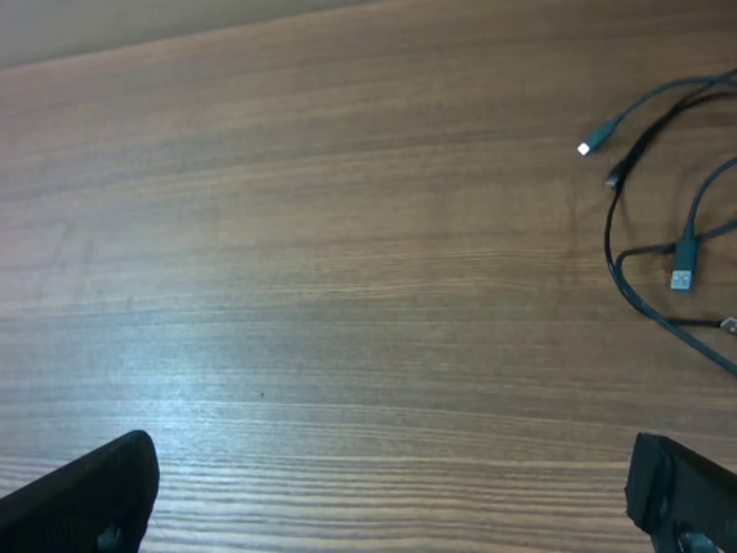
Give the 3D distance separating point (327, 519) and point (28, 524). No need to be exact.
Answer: 11 inches.
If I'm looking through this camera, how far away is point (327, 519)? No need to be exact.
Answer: 13 inches.
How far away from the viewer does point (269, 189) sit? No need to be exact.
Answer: 19 inches.
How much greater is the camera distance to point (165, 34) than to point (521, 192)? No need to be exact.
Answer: 10 inches.
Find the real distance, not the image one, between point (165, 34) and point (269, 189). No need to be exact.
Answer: 13 inches.
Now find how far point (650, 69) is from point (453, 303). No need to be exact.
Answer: 11 inches.
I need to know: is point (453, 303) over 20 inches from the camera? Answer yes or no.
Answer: No.
